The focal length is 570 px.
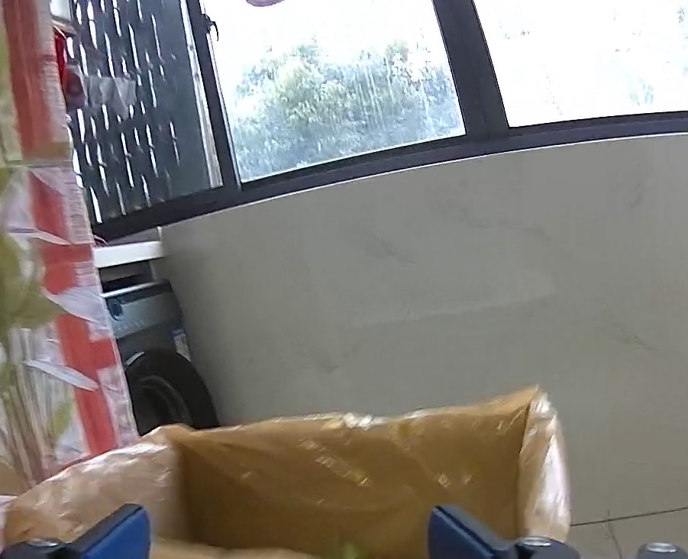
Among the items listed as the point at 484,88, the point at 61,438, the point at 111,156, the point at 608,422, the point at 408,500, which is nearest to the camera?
the point at 408,500

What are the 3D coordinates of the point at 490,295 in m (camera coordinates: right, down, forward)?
(0.352, 0.030, 1.344)

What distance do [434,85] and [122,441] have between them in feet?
3.90

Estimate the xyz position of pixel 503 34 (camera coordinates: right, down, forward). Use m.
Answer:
(0.442, -0.681, 1.425)

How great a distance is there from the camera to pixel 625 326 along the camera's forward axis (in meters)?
1.27

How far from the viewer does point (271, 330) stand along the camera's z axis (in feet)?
4.82

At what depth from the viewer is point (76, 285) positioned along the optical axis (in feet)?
2.59

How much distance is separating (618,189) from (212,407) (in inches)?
45.56

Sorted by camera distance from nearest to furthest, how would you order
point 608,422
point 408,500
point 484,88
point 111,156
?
point 408,500 < point 608,422 < point 484,88 < point 111,156

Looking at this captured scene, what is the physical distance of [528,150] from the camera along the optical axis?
1.30 m

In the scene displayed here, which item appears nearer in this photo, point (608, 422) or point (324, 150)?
point (608, 422)

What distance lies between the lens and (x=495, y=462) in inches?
13.12

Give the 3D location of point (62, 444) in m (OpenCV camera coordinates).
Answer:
(-0.394, 0.221, 0.704)

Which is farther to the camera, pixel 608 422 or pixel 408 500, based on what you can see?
pixel 608 422

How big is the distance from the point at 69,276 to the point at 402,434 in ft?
2.04

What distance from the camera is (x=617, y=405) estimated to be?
128.8 cm

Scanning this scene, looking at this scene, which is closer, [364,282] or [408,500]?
[408,500]

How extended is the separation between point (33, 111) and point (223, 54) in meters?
0.96

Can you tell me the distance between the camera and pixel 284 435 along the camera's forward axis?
387 millimetres

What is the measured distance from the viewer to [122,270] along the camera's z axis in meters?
1.34

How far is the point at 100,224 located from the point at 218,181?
448 millimetres

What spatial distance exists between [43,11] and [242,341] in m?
0.97

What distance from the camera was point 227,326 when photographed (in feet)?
4.92
